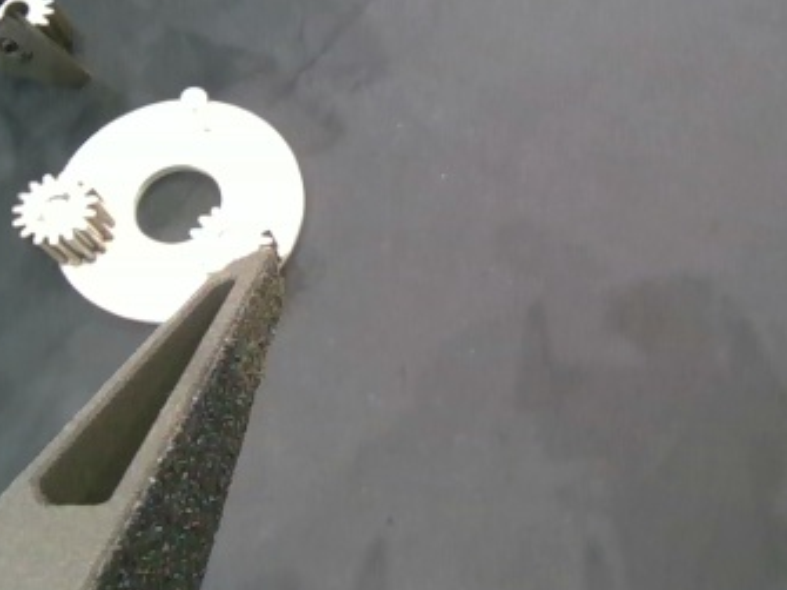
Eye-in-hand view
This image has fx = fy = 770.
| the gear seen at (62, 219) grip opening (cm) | 5.0 |
